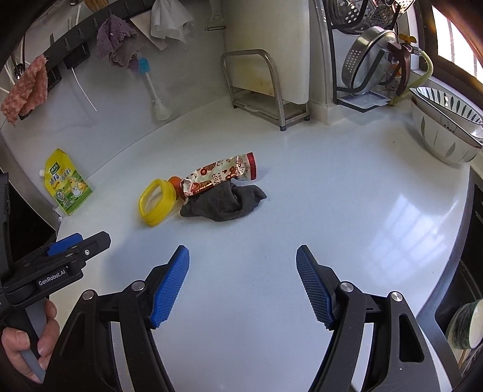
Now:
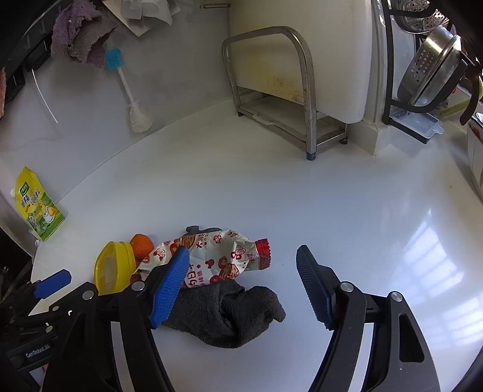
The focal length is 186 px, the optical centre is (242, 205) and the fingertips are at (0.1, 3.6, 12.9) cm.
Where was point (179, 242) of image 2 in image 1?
[206, 168]
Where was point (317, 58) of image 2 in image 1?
[279, 68]
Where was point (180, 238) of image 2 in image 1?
[207, 166]
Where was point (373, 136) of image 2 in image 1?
[325, 112]
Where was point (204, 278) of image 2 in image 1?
[222, 177]
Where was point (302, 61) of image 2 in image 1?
[271, 70]
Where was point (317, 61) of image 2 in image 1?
[279, 69]
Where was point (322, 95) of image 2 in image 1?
[284, 89]
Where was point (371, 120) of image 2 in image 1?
[324, 102]
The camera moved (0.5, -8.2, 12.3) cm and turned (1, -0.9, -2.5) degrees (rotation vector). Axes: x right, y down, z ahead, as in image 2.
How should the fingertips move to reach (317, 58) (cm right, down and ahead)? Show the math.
Match in image 1: (279, 68)
Lens distortion: too large to triangulate
Estimated depth ≈ 12.5 cm
Right of the camera ≈ 7.1 cm
Down from the camera ≈ -14.1 cm
Offset = (right, down, depth) - fingertips = (7.1, -14.1, 12.5) - (0.1, 3.6, 12.9) = (7.0, -17.7, -0.4) cm
Between the fingers? no
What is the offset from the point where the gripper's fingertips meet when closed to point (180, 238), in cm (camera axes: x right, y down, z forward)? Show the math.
Match in image 1: (207, 166)
Lens distortion: too large to triangulate
Estimated depth ≈ 14.2 cm
Right of the camera ≈ -5.0 cm
Down from the camera ≈ 2.7 cm
Offset = (right, down, depth) - fingertips = (-5.0, 2.7, 14.2) - (0.1, 3.6, 12.9) = (-5.1, -0.9, 1.3) cm
Between the fingers? no
